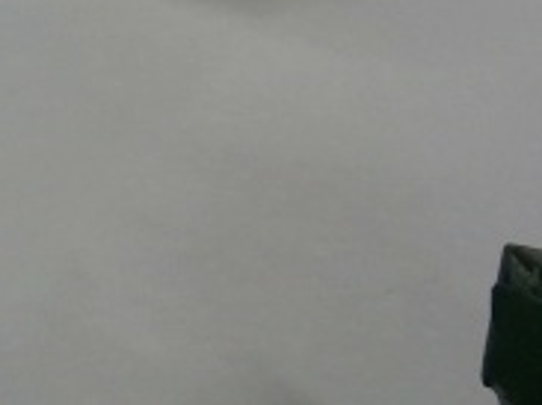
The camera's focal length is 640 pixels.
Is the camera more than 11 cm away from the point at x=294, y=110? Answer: Yes
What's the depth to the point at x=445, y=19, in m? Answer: 0.22 m
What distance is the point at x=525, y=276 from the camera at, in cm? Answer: 10 cm
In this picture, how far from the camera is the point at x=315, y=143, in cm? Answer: 18 cm
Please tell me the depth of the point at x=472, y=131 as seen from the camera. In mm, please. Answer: 188 mm
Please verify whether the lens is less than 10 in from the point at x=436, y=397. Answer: Yes
